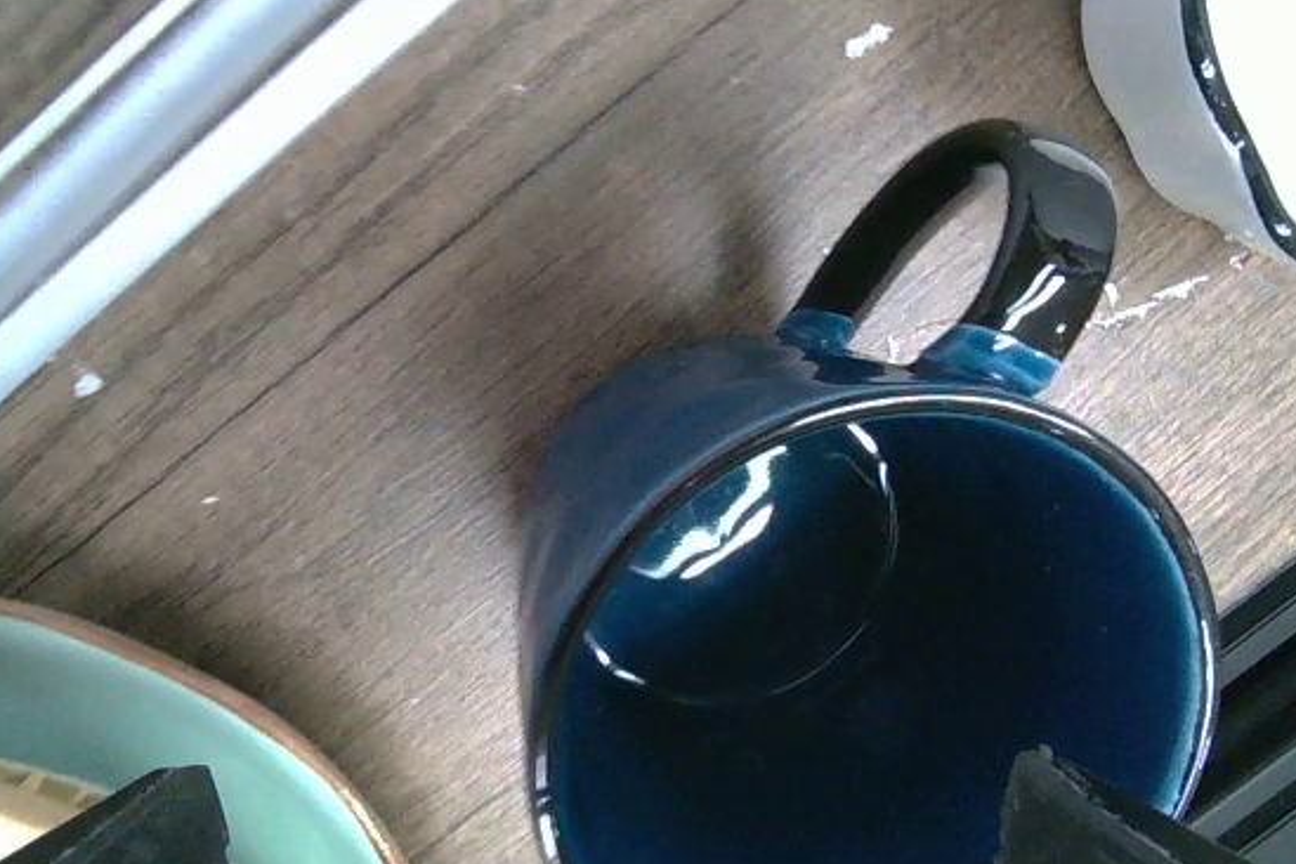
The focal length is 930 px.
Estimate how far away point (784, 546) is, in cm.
18.3
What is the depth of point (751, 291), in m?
0.18
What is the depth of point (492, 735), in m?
0.20
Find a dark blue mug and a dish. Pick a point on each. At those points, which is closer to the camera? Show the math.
Dark blue mug: at (836, 579), depth ~ 18.5 cm
Dish: at (17, 683), depth ~ 15.8 cm
Compare the depths: 15.8 < 18.5
Closer to the camera: dish
